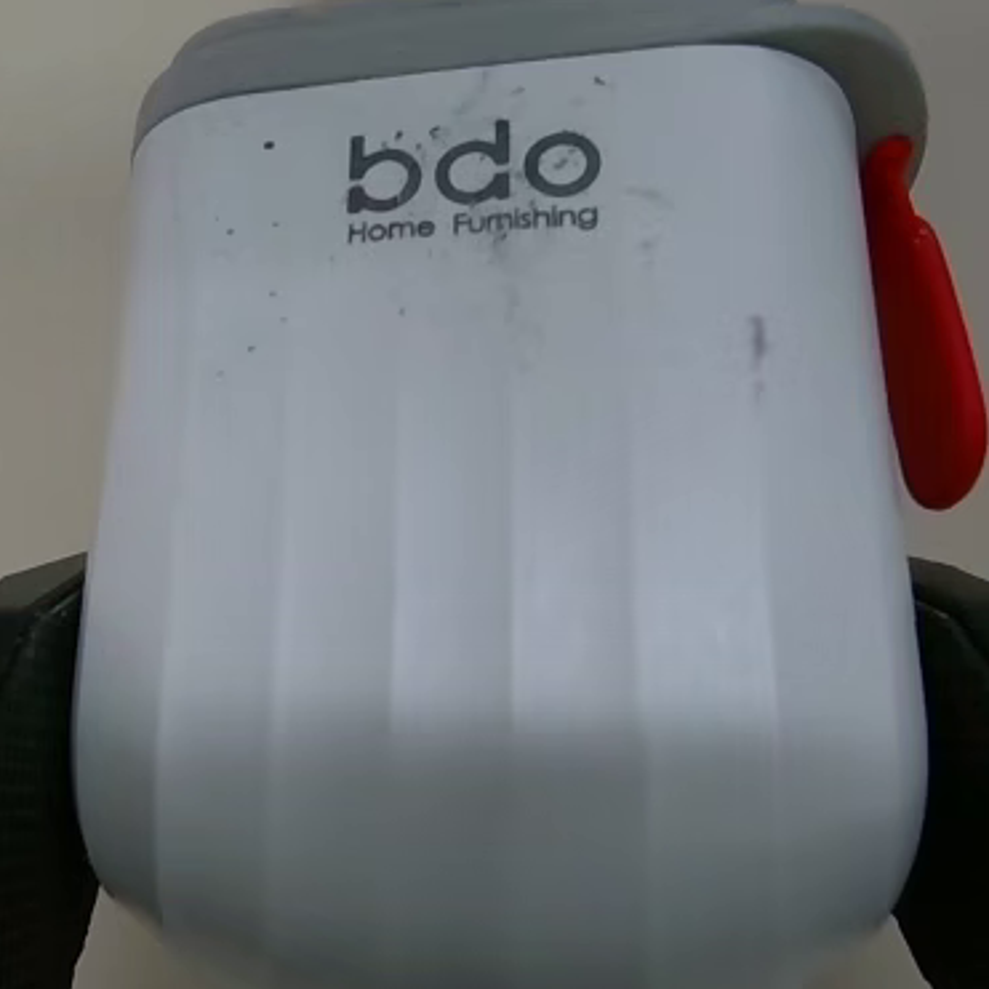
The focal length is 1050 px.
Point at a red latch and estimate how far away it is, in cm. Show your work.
Pixel: (918, 355)
Edges: (892, 136), (953, 504)
Size in the image = √((953 − 892)² + (504 − 136)²) = 373 px
Real size ≈ 3.3 cm
Distance = focal length × real size ÷ size in the image = 1050 × 3.3 ÷ 373 = 9.3 cm
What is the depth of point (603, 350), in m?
0.07
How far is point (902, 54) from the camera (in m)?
0.09
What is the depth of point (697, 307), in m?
0.07
